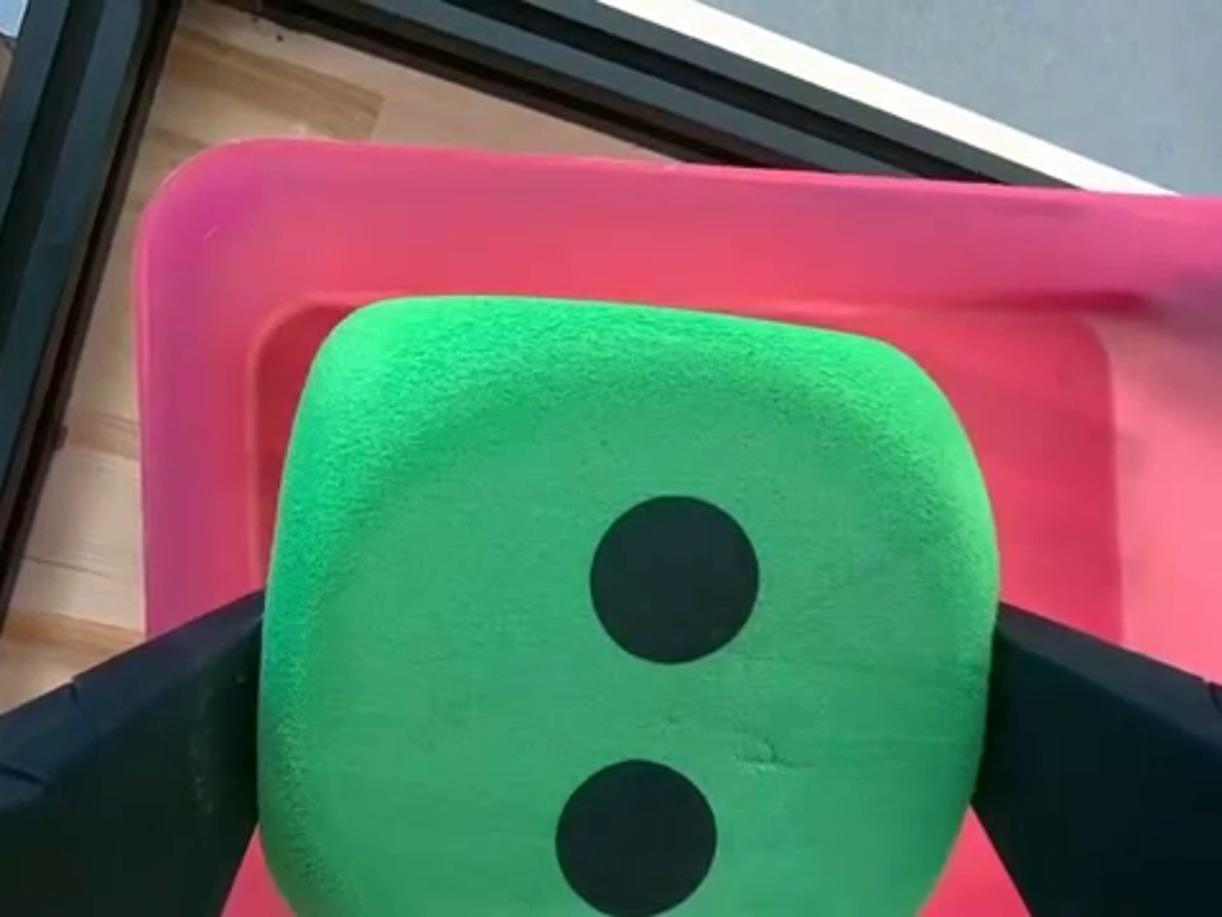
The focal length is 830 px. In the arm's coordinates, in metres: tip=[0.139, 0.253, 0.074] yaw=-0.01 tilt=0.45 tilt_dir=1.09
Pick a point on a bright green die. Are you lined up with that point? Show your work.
Bright green die: at (625, 635)
Where the gripper would land: (612, 610)
Gap right in the picture ~ -0.007 m
Gap up in the picture ~ 0.001 m
Picture right, in the arm's axes = (cos(yaw), sin(yaw)) = (cos(-0.01), sin(-0.01)) = (1.000, -0.010)
Picture up, in the arm's axes = (-sin(yaw), cos(yaw)) = (0.010, 1.000)
Move = gap right * picture right + gap up * picture up = -0.007 * (1.000, -0.010) + 0.001 * (0.010, 1.000) = (-0.007, 0.001) m
New position = tip + move = (0.139, 0.253) + (-0.007, 0.001) = (0.132, 0.254) m
Distance to move = sqrt((-0.007)**2 + 0.001**2) = 0.007 m
Lined up (within 0.02 m)? 0.007 < 0.02, so yes
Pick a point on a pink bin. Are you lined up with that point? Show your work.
Pink bin: at (737, 255)
Where the gripper would land: (612, 610)
Gap right in the picture ~ 0.048 m
Gap up in the picture ~ 0.069 m
Picture right, in the arm's axes = (cos(yaw), sin(yaw)) = (cos(-0.01), sin(-0.01)) = (1.000, -0.010)
Picture up, in the arm's axes = (-sin(yaw), cos(yaw)) = (0.010, 1.000)
Move = gap right * picture right + gap up * picture up = 0.048 * (1.000, -0.010) + 0.069 * (0.010, 1.000) = (0.049, 0.069) m
New position = tip + move = (0.139, 0.253) + (0.049, 0.069) = (0.188, 0.322) m
Distance to move = sqrt(0.049**2 + 0.069**2) = 0.085 m
Lined up (within 0.02 m)? 0.085 >= 0.02, so no
